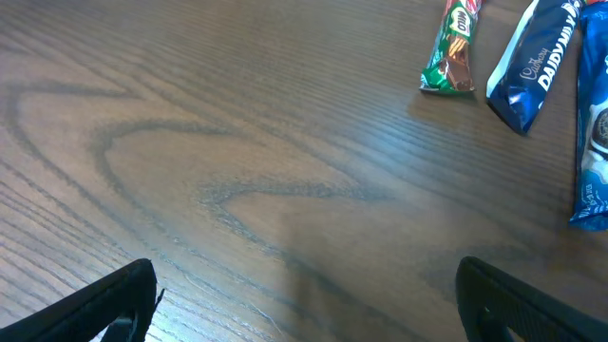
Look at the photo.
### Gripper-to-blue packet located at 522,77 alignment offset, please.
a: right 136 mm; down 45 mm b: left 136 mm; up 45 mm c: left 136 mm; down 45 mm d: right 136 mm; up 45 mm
d: right 136 mm; up 45 mm

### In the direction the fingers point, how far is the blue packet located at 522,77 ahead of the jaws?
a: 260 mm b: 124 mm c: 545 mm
b: 124 mm

